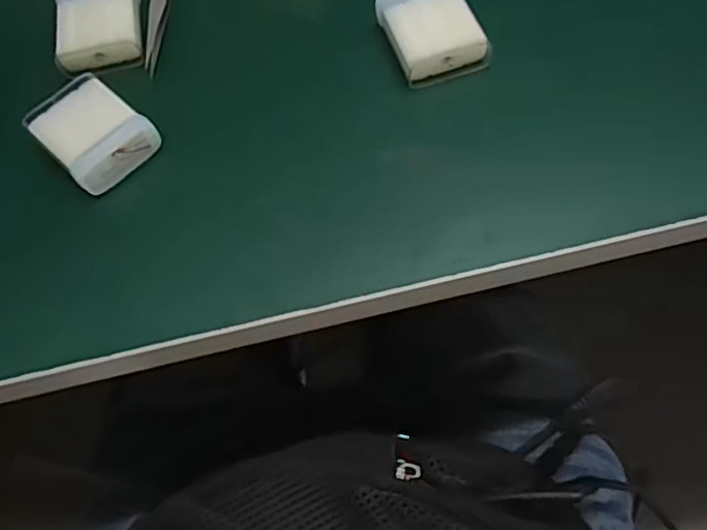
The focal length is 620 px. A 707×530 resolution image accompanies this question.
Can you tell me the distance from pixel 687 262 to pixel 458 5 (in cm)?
62.8

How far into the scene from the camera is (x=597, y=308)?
2.733ft

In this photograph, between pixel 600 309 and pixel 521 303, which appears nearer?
pixel 521 303

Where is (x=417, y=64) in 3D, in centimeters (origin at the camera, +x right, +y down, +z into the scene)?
(3.0, -9.5, 28.7)

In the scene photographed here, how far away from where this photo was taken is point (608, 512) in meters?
0.392

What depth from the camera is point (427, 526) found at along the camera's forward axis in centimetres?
29.8

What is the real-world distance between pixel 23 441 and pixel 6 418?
0.143 feet

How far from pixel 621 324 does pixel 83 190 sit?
0.727m

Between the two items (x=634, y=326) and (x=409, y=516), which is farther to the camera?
(x=634, y=326)

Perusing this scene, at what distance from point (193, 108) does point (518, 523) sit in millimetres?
255

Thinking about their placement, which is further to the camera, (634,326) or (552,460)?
(634,326)

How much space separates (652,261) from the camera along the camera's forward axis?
0.802 meters

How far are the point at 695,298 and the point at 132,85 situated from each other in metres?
0.732

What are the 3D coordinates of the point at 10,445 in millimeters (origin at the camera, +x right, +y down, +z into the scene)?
(-527, 277, 979)

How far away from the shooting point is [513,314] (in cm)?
51.6

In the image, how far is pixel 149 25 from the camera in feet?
1.065

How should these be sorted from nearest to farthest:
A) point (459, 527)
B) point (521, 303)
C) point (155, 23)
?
point (459, 527) → point (155, 23) → point (521, 303)

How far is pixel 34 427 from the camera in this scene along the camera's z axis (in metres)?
0.982

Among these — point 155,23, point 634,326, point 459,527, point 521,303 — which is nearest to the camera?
point 459,527

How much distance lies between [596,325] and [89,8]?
2.386 ft

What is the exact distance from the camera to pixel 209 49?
32.4 cm

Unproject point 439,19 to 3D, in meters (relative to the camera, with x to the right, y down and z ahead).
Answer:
(0.042, -0.119, 0.292)

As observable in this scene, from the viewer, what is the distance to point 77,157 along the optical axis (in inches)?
10.91
